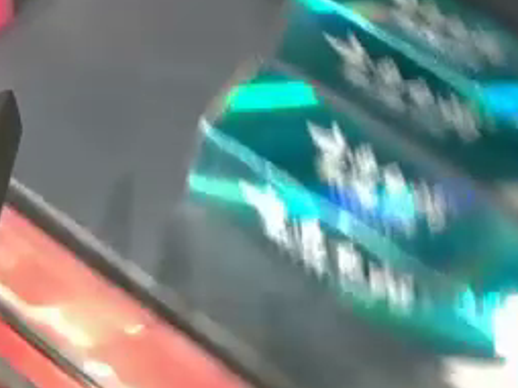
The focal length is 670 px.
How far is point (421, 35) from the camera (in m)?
0.28
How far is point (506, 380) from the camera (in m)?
0.24
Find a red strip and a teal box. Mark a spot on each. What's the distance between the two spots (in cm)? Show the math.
Red strip: pixel (172, 382), depth ≈ 25.5 cm
Teal box: pixel (386, 225), depth ≈ 23.4 cm
Offset across the image ≈ 9.9 cm
Depth offset = 25.5 - 23.4 = 2.1 cm
Distance = √(offset across the image² + depth offset²) = √(9.9² + 2.1²) = 10.1 cm
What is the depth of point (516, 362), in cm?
22.9
